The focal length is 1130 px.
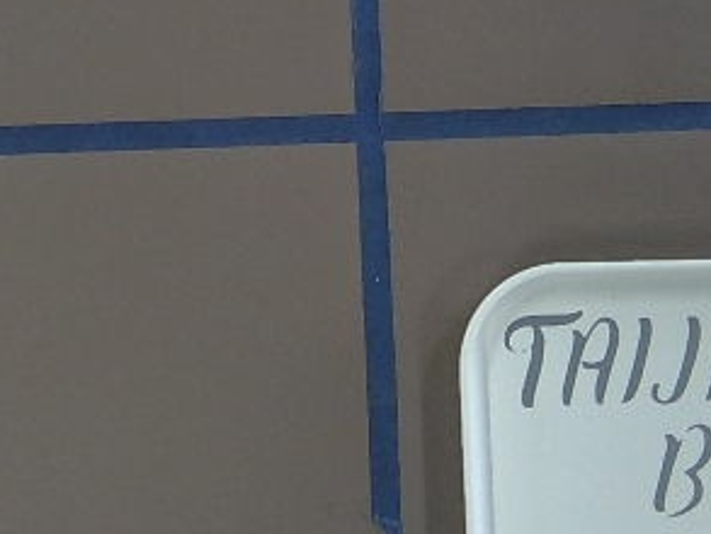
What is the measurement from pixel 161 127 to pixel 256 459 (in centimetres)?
11.7

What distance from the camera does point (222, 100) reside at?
0.384 m

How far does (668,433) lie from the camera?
0.396 m

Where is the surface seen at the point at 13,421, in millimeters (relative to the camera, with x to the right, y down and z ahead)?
(-115, 52, 381)

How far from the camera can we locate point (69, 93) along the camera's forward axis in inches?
14.96

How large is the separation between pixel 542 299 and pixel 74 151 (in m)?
0.168

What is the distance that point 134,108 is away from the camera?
1.253 ft

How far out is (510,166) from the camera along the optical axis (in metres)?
0.392

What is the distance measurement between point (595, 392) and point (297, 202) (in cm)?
11.9

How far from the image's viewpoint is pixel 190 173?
15.11 inches

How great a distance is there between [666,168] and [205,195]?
6.27 inches

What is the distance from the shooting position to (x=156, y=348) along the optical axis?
0.384 m

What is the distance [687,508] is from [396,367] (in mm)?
108

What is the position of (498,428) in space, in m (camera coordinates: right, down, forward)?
(0.048, 0.054, 0.391)

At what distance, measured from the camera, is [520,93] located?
1.285 ft

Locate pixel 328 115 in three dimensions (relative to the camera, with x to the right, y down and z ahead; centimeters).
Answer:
(-0.9, -5.2, 38.7)

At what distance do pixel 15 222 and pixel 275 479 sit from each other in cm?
12.4

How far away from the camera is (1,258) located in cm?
38.0
